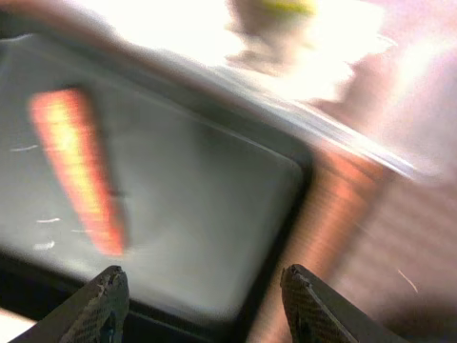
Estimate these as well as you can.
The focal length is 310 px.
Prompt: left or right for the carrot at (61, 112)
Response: left

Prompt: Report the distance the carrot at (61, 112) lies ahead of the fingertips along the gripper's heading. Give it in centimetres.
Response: ~13.9 cm

